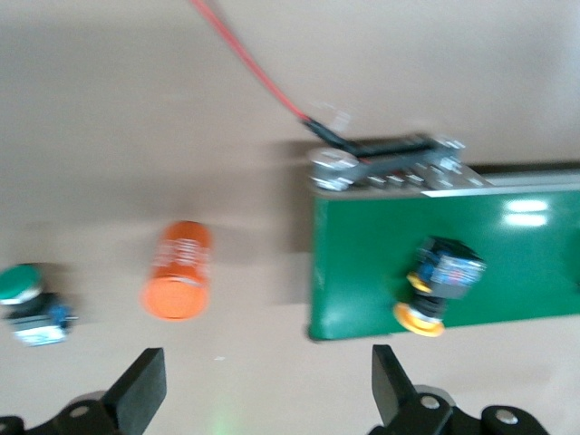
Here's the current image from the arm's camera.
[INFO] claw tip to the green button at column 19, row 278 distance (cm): 27.0
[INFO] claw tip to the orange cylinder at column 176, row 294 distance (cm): 12.4
